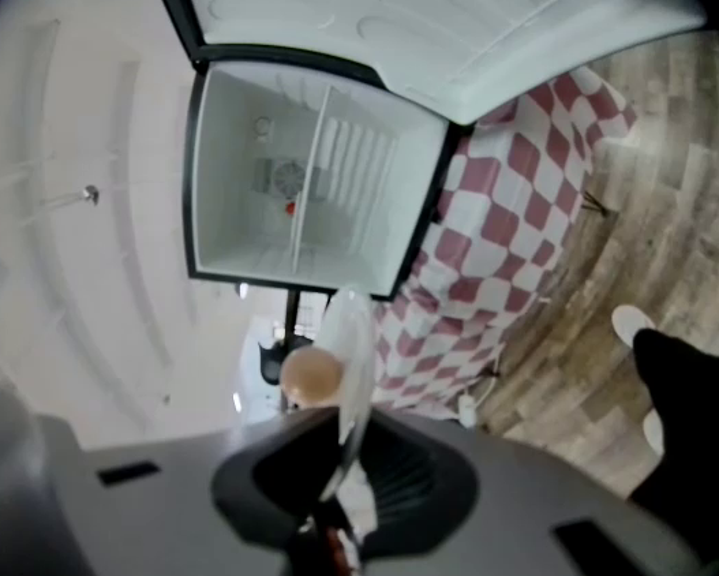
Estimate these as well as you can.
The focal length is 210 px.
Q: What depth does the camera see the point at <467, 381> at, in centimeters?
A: 61.7
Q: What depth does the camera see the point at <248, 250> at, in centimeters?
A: 44.8
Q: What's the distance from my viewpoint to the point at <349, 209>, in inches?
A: 22.0
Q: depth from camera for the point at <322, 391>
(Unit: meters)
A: 0.126
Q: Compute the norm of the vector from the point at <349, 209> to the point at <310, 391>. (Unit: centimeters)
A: 52.0
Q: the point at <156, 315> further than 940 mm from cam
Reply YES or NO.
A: YES
